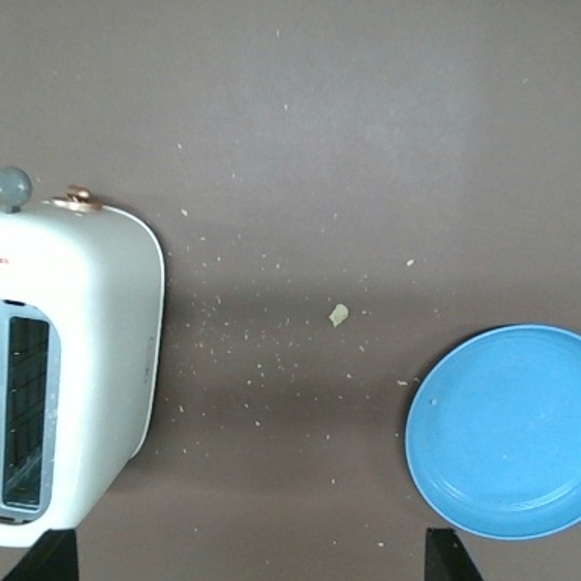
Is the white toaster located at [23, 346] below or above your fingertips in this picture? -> above
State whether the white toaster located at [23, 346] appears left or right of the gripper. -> left
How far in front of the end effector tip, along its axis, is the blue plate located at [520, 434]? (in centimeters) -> approx. 35.5cm
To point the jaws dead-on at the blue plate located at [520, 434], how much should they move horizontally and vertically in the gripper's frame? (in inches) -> 8.5in to the right, then 2.9in down
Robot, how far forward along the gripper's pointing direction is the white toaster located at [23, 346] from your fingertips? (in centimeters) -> approx. 21.1cm
